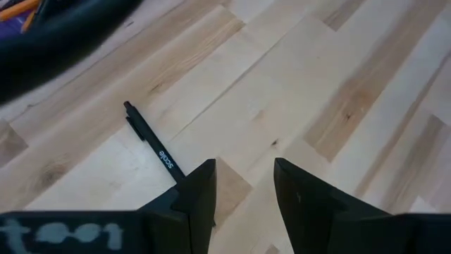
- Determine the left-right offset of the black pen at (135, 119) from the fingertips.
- Left 99 millimetres.
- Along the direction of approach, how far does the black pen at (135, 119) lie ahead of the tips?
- 113 millimetres.
